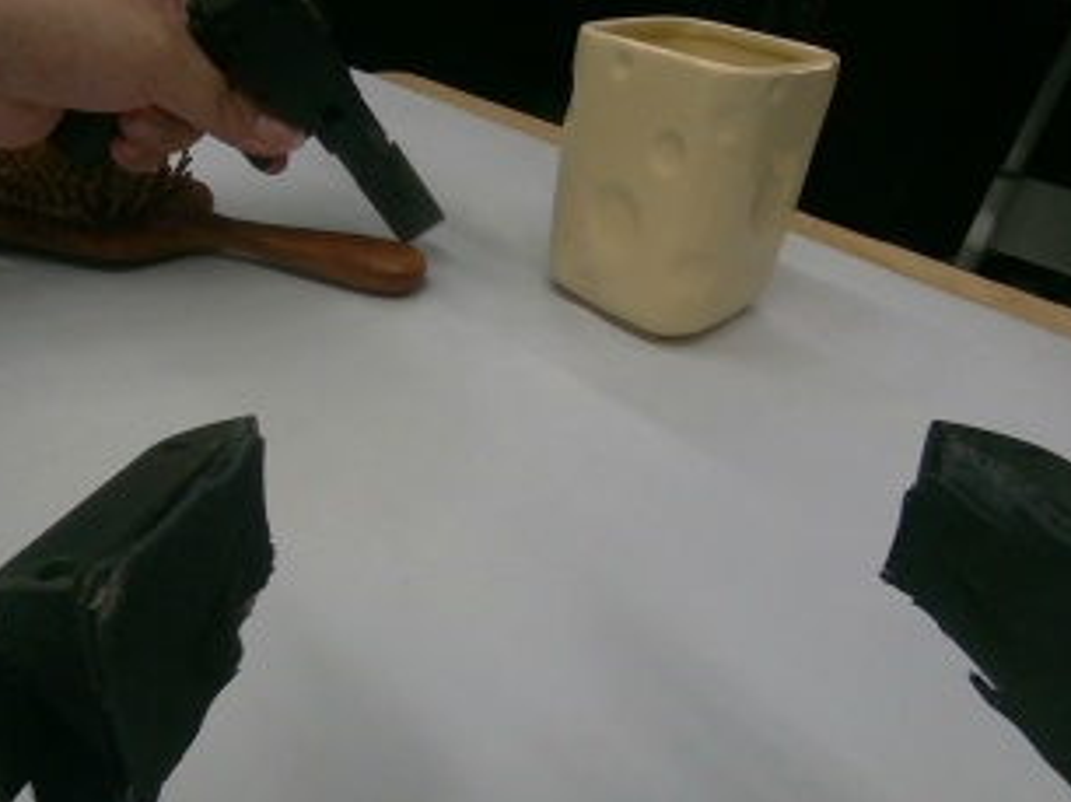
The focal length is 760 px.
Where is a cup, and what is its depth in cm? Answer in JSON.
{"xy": [701, 96], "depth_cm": 26.0}
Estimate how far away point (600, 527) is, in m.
0.230
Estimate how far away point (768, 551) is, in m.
0.228
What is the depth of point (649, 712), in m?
0.181
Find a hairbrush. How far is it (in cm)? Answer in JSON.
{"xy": [8, 197], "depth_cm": 32.1}
